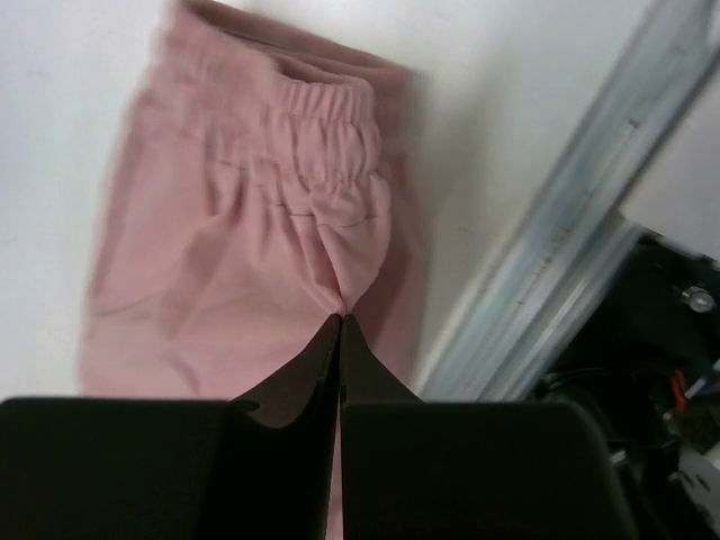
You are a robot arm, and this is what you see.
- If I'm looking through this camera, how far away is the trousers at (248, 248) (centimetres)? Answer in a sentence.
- The z-distance from the camera to the trousers at (248, 248) is 21.8 cm.
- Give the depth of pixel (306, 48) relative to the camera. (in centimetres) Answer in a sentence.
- Relative to the camera, pixel (306, 48) sits at a depth of 21.2 cm.
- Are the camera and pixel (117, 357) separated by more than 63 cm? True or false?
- false
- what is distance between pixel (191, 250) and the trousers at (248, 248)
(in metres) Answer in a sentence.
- The straight-line distance between pixel (191, 250) and the trousers at (248, 248) is 0.037 m.
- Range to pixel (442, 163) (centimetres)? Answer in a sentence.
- From the lens, pixel (442, 163) is about 22.7 cm away.
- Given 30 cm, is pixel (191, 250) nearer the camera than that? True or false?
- true
